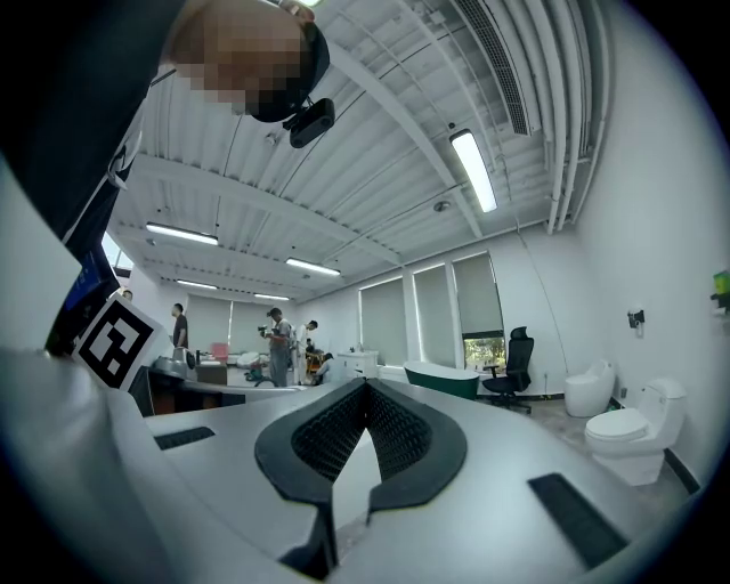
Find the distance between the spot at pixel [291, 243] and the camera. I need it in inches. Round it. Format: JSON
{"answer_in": 116}

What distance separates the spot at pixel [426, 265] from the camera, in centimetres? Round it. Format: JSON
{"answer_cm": 351}

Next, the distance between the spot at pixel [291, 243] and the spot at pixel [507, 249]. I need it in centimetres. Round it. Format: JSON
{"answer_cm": 379}

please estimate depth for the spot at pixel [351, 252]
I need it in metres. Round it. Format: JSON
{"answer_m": 3.42}

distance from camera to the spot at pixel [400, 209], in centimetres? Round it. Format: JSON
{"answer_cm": 224}

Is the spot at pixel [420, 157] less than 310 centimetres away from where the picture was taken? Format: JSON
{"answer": true}

